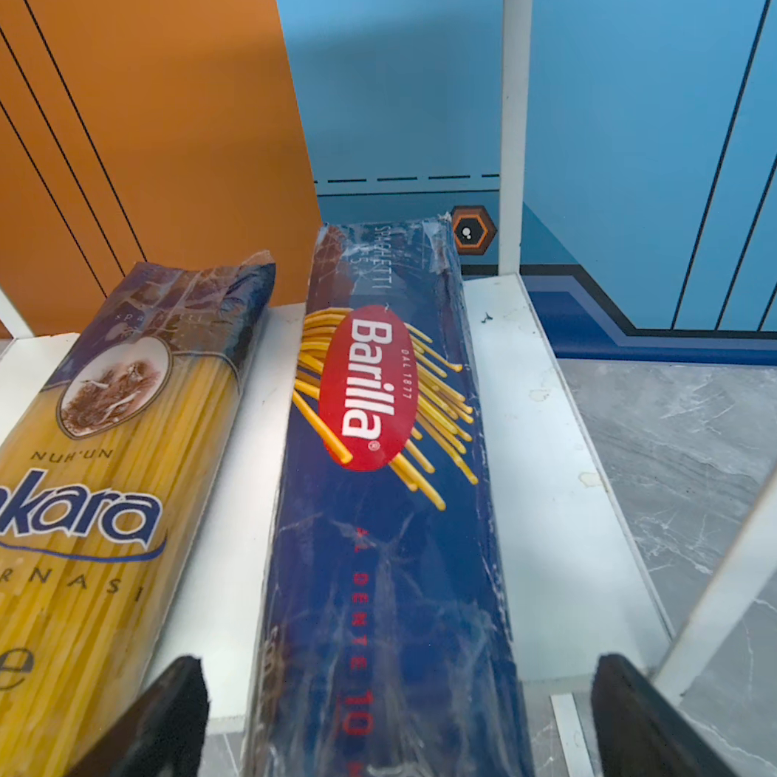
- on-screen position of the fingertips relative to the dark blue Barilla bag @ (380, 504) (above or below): below
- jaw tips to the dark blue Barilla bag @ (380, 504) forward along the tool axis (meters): 0.04
